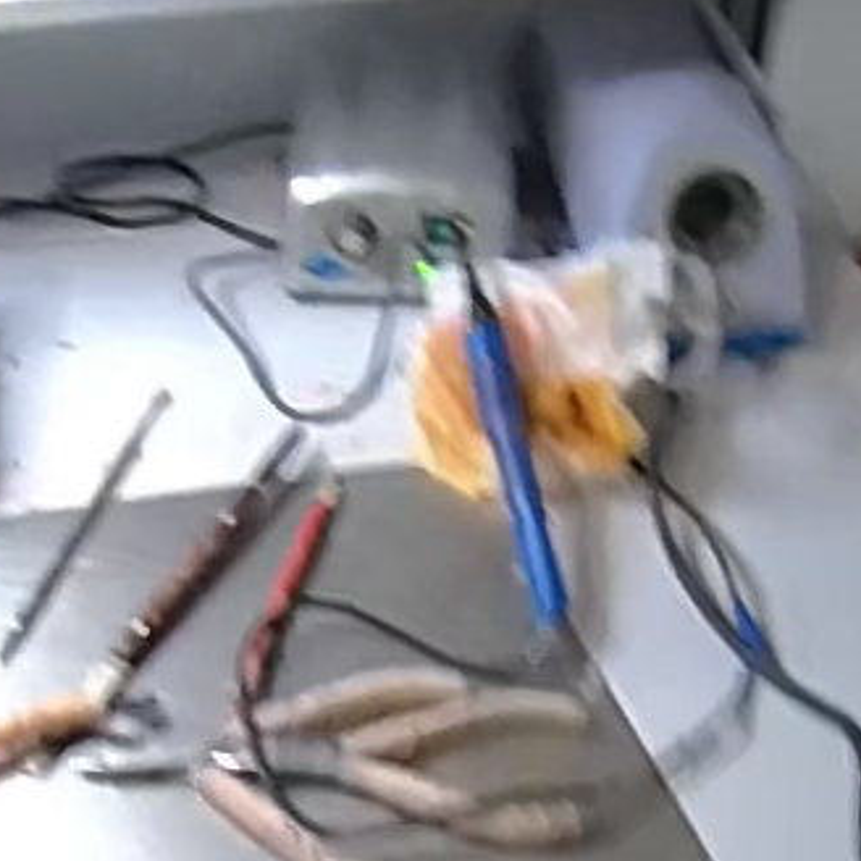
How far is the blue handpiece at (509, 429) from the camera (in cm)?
57.1
